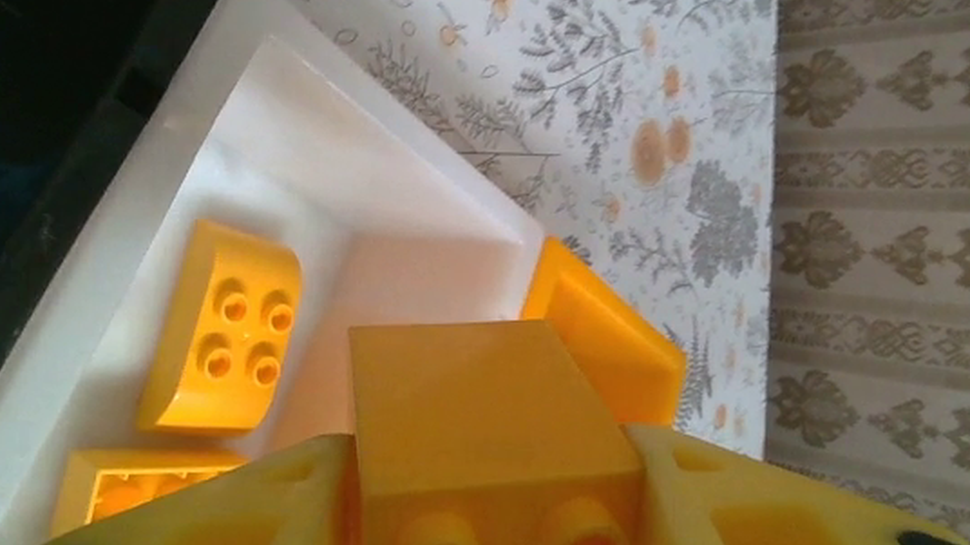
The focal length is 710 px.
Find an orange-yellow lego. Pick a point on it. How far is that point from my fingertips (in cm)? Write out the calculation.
Where the fingertips would meet: pixel (488, 463), depth ≈ 9.4 cm
Orange-yellow lego: pixel (221, 350), depth ≈ 20.0 cm
Ahead = object depth - fingertip depth = 20.0 - 9.4 = 10.6 cm
Right of the fingertips ≈ -7.4 cm
Down from the fingertips ≈ 0.7 cm
Total distance = √(ahead² + right² + down²) = √(10.6² + (-7.4)² + 0.7²) = 12.9 cm
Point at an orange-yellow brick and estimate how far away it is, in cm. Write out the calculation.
Position in the image: (498, 468)
Edge pixels: (360, 483), (641, 475)
Span in pixels = √((641 - 360)² + (483 - 475)²) = 281 px
Physical span ≈ 3.1 cm
Depth = focal length × physical span / span in pixels = 710 × 3.1 / 281 = 7.8 cm
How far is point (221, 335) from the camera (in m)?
0.203
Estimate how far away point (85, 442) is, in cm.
19.3
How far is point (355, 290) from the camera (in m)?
0.248
